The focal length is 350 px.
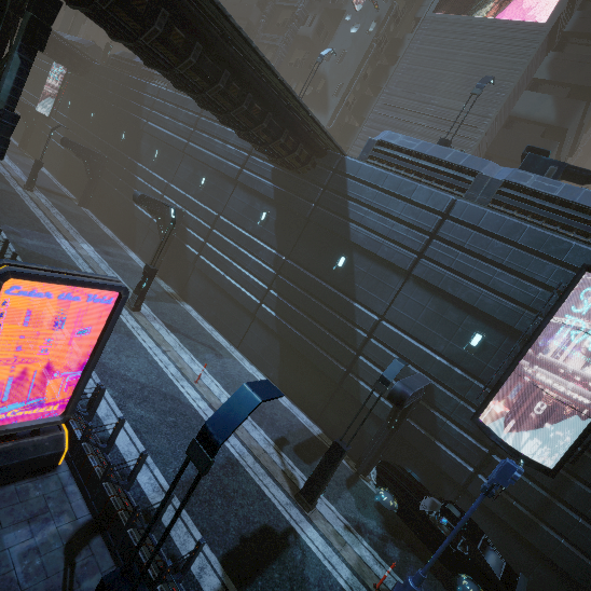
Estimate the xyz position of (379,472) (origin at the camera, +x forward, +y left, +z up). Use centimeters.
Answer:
(1295, -301, -643)

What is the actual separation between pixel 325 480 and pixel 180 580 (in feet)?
16.6

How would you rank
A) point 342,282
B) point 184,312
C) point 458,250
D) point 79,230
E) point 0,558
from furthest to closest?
point 79,230
point 184,312
point 342,282
point 458,250
point 0,558

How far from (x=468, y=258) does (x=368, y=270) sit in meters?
4.16

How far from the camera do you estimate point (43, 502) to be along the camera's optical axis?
7.31 meters

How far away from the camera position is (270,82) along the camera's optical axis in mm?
13427

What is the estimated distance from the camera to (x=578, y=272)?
12.1 meters

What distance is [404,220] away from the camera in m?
15.5

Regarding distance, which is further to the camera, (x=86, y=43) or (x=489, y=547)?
(x=86, y=43)

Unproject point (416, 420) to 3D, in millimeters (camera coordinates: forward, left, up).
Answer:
(14461, -4890, -5029)

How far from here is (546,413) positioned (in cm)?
1263

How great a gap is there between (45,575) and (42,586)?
7.0 inches

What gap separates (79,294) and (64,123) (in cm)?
2876

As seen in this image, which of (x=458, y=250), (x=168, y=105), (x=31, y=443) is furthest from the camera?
(x=168, y=105)

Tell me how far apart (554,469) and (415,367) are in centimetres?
525

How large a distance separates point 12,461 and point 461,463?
1404 cm

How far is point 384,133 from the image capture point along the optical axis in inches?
689

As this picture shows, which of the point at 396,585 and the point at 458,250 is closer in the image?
the point at 396,585

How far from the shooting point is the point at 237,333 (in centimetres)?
1979

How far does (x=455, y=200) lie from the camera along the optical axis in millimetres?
14829

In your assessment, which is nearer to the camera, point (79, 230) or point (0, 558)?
point (0, 558)

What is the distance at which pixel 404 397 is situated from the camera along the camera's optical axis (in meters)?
11.3

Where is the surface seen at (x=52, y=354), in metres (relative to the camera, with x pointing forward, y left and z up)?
(11.35, 8.25, -1.98)
